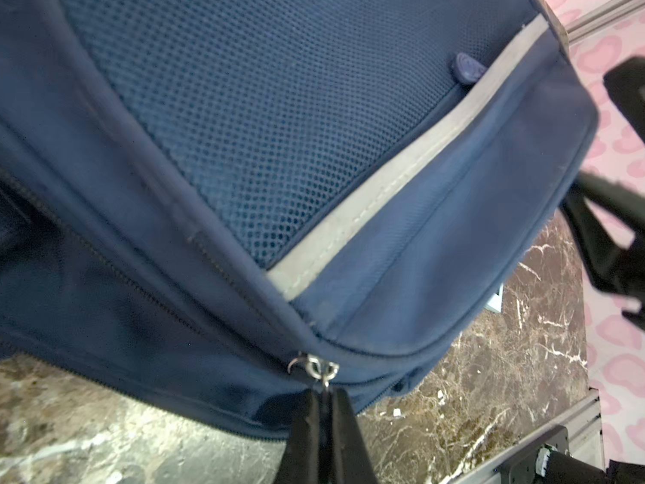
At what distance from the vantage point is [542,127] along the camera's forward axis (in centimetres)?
14.2

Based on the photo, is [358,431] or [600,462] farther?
[600,462]

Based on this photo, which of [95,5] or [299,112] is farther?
[299,112]

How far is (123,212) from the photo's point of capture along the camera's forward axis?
0.07 meters

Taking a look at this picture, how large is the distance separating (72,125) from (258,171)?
1.53 inches

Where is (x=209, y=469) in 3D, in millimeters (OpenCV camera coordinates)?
(-65, 123, 167)

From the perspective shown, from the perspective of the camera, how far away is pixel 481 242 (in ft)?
0.36

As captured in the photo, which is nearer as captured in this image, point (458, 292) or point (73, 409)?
point (458, 292)

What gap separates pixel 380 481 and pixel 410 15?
302mm

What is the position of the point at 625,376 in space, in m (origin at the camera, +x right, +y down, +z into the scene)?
(0.594, 0.246, 0.566)

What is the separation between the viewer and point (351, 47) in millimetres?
102

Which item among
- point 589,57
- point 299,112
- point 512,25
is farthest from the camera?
point 589,57

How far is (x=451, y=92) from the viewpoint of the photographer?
12.8 cm

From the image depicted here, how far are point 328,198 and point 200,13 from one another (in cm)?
5.5

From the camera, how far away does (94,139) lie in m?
0.06

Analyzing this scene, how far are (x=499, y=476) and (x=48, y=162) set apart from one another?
48.1 cm

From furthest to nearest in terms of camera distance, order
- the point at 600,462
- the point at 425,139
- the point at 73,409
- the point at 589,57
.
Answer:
the point at 589,57 > the point at 600,462 > the point at 73,409 > the point at 425,139

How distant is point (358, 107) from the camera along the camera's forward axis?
97mm

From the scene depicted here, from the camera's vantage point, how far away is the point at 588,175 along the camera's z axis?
0.13 metres

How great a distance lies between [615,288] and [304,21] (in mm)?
188

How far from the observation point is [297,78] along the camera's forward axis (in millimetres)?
86

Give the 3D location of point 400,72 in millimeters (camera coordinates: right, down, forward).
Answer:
(31, -63, 113)
